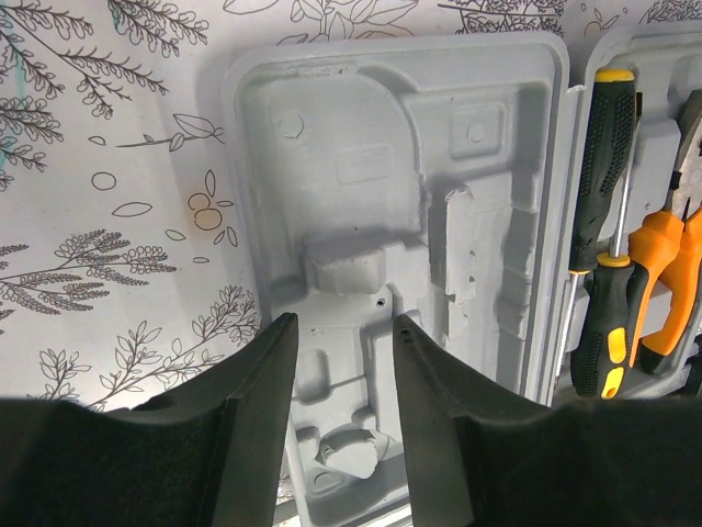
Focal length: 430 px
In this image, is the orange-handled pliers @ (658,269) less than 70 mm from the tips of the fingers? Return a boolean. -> False
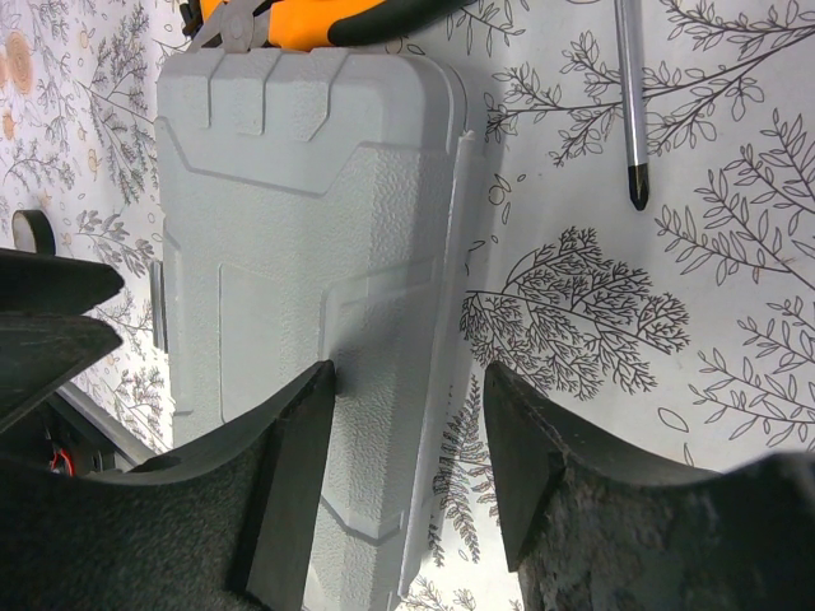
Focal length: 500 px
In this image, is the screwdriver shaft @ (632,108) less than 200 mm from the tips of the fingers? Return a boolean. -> True
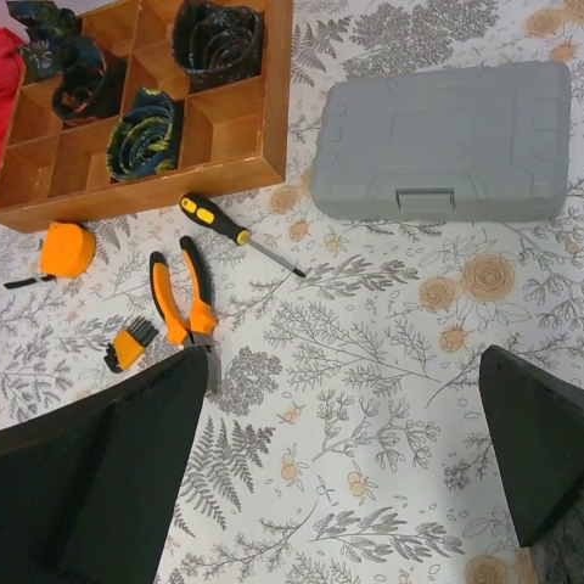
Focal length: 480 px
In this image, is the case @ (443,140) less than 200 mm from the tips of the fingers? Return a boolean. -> False
